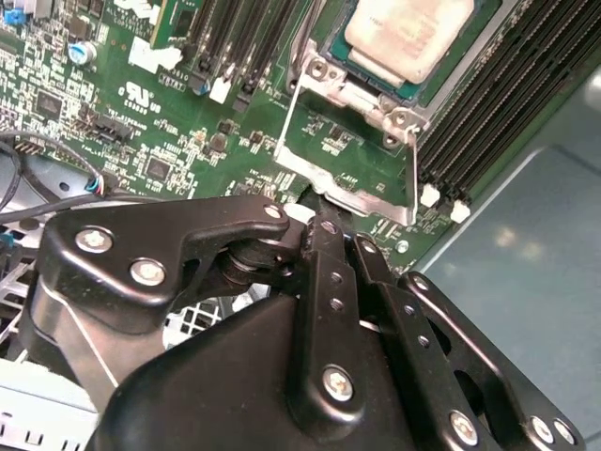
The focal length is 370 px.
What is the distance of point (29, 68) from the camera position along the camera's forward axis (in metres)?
0.17

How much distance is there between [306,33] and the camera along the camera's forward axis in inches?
6.36

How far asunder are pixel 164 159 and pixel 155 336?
0.15m

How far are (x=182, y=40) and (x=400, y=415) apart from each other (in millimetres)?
155

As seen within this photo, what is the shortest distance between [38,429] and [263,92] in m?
0.21

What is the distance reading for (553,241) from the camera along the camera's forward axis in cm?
16.7

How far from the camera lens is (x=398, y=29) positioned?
6.11 inches

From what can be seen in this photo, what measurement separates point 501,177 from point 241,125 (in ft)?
0.46

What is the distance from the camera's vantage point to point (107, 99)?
0.18 meters

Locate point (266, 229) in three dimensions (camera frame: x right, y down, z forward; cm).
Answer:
(-0.9, 0.2, 10.6)

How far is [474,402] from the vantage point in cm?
9.4

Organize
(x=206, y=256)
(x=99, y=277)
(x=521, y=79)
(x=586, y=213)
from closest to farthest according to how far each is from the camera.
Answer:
(x=99, y=277), (x=206, y=256), (x=586, y=213), (x=521, y=79)

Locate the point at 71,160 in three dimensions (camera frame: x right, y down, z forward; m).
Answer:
(-0.121, -0.034, 0.198)

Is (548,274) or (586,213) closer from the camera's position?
(586,213)

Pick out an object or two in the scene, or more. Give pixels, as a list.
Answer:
- cpu cover (357, 199)

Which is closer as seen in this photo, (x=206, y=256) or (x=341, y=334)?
(x=341, y=334)

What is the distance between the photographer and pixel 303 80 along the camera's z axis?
169 millimetres

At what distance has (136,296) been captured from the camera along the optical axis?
2.52 inches
